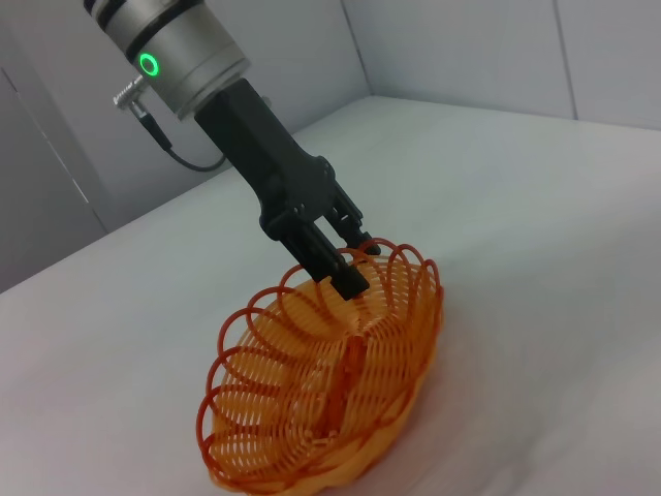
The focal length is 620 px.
In this image, which is closer: point (238,277) or point (602,228)? -> When point (238,277) and point (602,228) are compared by distance to the camera, the closer is point (602,228).
Estimate the true distance between point (298,72) and point (91,41). -> Measured point to point, point (298,72) and point (91,41) are 28.0 centimetres apart.
distance from camera to point (83,218)? -> The camera depth at point (83,218) is 93.3 centimetres.
How far does point (338,21) lie from the point of view of this shot? -> Point (338,21) sits 91.2 centimetres from the camera.
